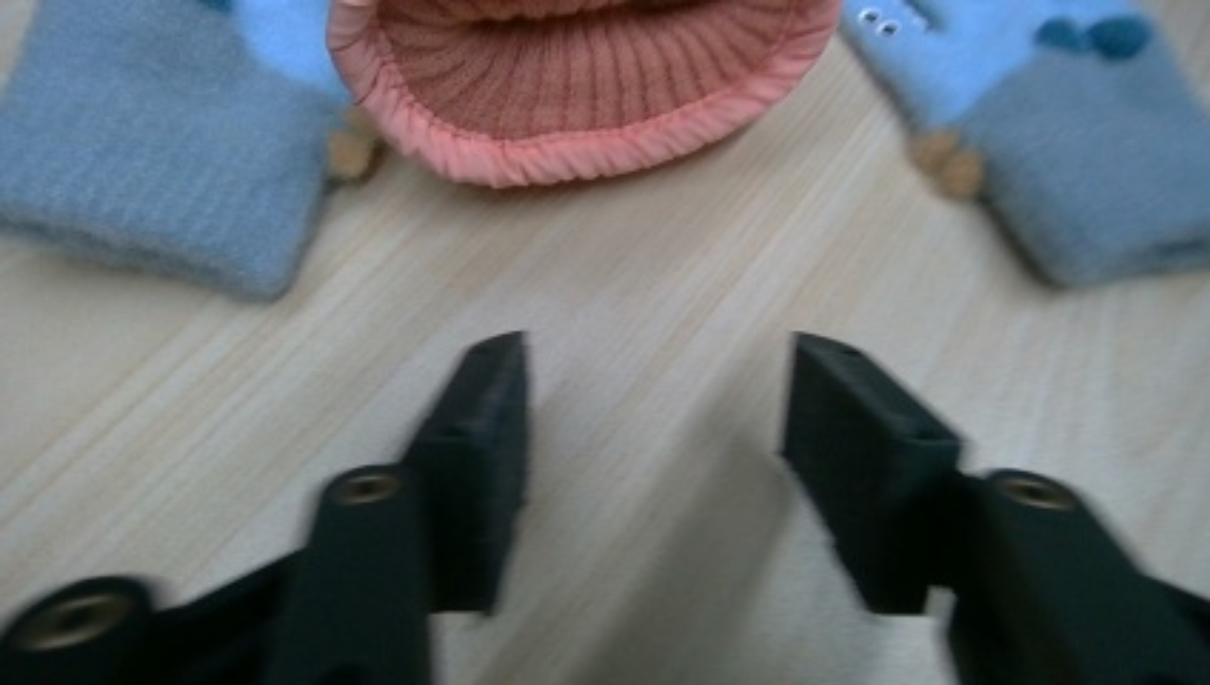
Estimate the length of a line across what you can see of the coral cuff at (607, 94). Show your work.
Actual span ~ 8.7 cm
Edge pixels: (352, 94), (786, 94)
Span in pixels = 786 - 352 = 434 px
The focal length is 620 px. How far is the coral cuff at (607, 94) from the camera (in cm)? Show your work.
Depth = focal length * actual span / span in pixels = 620 * 8.7 / 434 = 12.4 cm
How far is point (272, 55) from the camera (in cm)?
13.2
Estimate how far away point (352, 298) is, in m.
0.122
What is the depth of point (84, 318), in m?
0.117
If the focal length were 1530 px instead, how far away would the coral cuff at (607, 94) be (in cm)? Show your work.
Depth = focal length * actual span / span in pixels = 1530 * 8.7 / 434 = 30.7 cm
